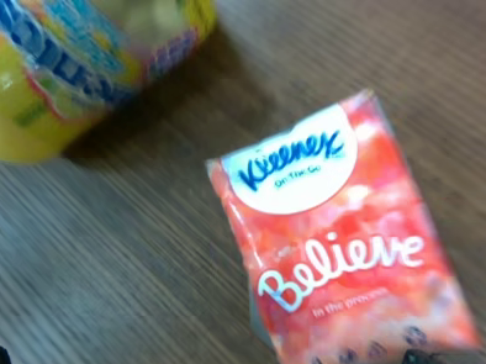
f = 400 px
the packet observed depth:
0.103 m.
the packet breadth:
0.050 m.
the yellow container depth value:
0.118 m.
